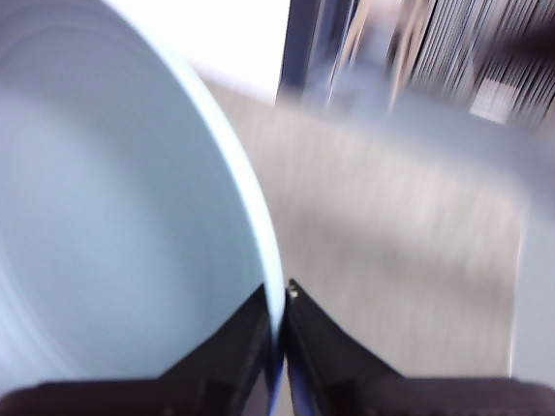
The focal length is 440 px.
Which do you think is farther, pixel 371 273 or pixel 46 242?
pixel 371 273

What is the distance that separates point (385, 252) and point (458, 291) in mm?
105

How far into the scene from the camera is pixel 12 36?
0.158 m

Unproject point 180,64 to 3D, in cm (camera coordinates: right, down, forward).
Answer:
(-2.6, -3.9, 11.9)

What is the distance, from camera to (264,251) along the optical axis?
11.1 cm

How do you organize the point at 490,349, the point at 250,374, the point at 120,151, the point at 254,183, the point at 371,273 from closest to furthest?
the point at 250,374 < the point at 254,183 < the point at 120,151 < the point at 490,349 < the point at 371,273

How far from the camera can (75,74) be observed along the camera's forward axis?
155 mm

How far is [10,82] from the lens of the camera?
6.64 inches

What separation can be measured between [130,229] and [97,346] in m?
0.059

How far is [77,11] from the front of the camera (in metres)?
0.141

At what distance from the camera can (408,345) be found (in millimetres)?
500

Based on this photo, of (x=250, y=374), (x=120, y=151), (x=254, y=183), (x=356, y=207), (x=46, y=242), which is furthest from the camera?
(x=356, y=207)

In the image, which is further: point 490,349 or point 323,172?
point 323,172

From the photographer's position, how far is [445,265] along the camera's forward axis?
2.025 ft

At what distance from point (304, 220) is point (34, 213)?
1.581 feet

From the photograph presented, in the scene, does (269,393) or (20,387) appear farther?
(20,387)

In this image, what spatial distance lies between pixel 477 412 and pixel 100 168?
0.495ft

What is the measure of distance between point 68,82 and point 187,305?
3.60 inches

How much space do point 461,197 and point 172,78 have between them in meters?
0.720

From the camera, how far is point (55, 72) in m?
0.158

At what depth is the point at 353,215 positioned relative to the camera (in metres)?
0.672

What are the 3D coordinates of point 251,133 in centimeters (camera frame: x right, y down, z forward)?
(-4.8, -13.7, 81.0)

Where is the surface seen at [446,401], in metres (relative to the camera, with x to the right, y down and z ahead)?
(0.020, 0.024, 0.054)
